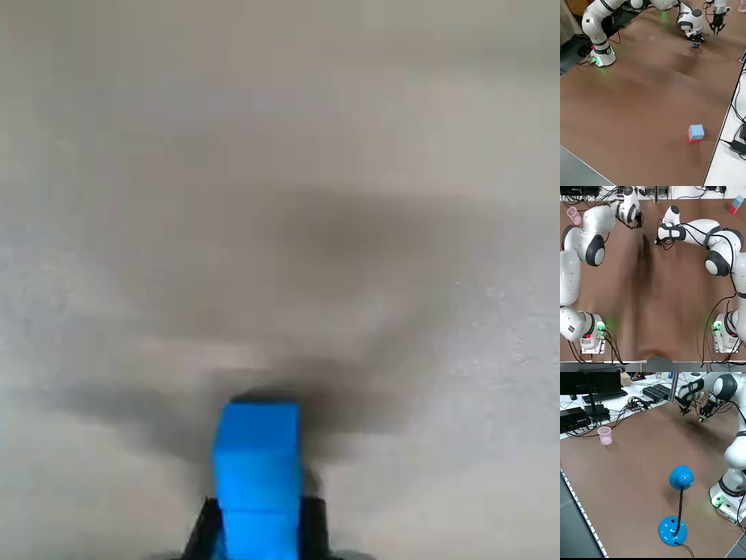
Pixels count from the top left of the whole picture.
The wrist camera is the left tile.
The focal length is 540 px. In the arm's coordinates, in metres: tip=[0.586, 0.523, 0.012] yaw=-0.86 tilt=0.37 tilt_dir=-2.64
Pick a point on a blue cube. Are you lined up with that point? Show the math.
Blue cube: pixel (259, 462)
Going straight down, the gripper lands at: (268, 521)
Offset right in the image ≈ 0.002 m
Offset up in the image ≈ 0.041 m
Image right, in the arm's axes = (cos(yaw), sin(yaw)) = (cos(-0.86), sin(-0.86)) = (0.652, -0.758)
Image up, in the arm's axes = (-sin(yaw), cos(yaw)) = (0.758, 0.652)
Move = offset right * image right + offset up * image up = 0.002 * (0.652, -0.758) + 0.041 * (0.758, 0.652) = (0.032, 0.025) m
New position = tip + move = (0.586, 0.523) + (0.032, 0.025) = (0.618, 0.548) m
Distance to move = sqrt(0.032^2 + 0.025^2) = 0.041 m
Lined up (within 0.02 m)? 0.041 >= 0.02, so no
